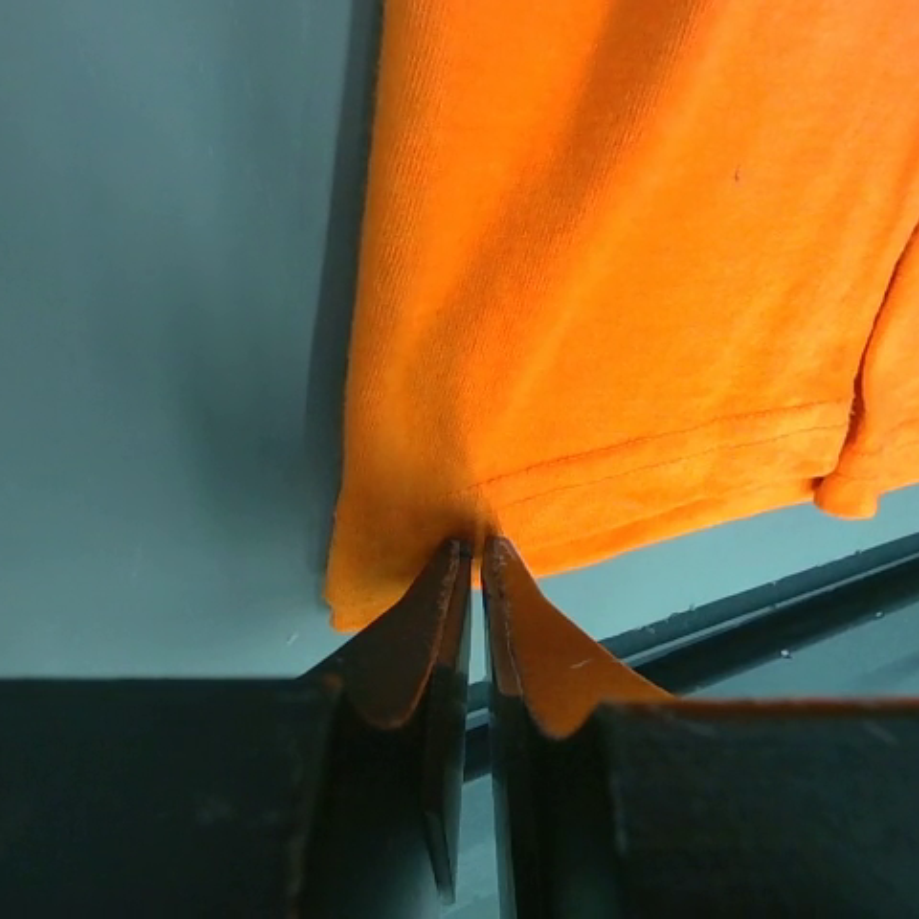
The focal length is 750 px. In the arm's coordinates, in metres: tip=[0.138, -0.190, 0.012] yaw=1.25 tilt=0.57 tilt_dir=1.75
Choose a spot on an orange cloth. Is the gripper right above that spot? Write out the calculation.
Orange cloth: at (648, 211)
Spot straight below the gripper: (466, 547)
Error right in the image: about 0.032 m
Error up in the image: about 0.063 m
Image right, in the arm's axes = (cos(yaw), sin(yaw)) = (cos(1.25), sin(1.25)) = (0.315, 0.949)
Image up, in the arm's axes = (-sin(yaw), cos(yaw)) = (-0.949, 0.315)
Move = error right * image right + error up * image up = 0.032 * (0.315, 0.949) + 0.063 * (-0.949, 0.315) = (-0.050, 0.050) m
Target = tip + move = (0.138, -0.190) + (-0.050, 0.050) = (0.088, -0.140) m
Length of the move = sqrt((-0.050)^2 + 0.050^2) = 0.071 m
Lined up (within 0.02 m)? 0.071 >= 0.02, so no
